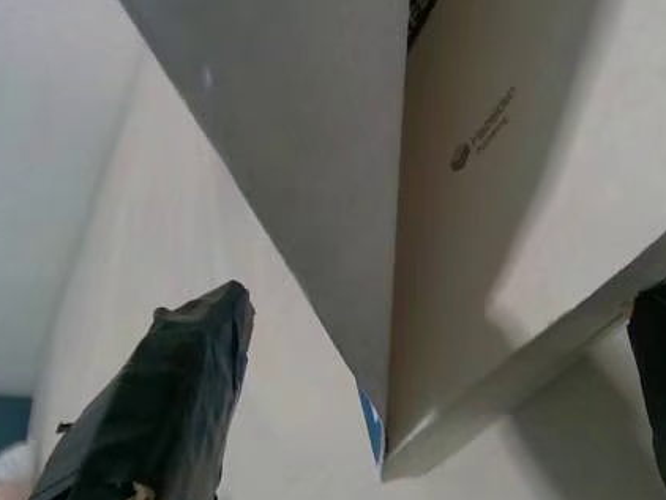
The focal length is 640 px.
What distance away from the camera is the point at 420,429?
0.374 ft

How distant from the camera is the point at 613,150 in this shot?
89 millimetres

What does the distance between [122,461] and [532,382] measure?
6.9 cm

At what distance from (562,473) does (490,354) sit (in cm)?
2.8

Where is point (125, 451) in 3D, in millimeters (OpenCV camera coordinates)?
(-22, 21, 69)

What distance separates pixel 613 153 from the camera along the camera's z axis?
0.293 ft

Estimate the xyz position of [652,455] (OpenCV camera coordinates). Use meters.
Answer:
(0.049, 0.032, 0.096)

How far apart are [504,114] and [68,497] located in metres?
0.081

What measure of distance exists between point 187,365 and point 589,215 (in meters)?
0.059

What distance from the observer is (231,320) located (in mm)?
94

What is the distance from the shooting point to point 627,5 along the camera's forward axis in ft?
0.286

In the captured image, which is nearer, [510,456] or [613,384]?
[613,384]

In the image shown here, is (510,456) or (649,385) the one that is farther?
(510,456)

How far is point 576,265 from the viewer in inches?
3.56

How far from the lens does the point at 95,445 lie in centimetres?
6.9

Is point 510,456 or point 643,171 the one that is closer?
point 643,171

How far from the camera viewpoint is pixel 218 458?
3.46 inches

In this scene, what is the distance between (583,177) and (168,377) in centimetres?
6.4

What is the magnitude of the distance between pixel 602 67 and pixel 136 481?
0.081 meters

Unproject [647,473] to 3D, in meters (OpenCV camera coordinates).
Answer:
(0.049, 0.035, 0.097)

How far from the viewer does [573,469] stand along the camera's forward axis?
10.9 centimetres
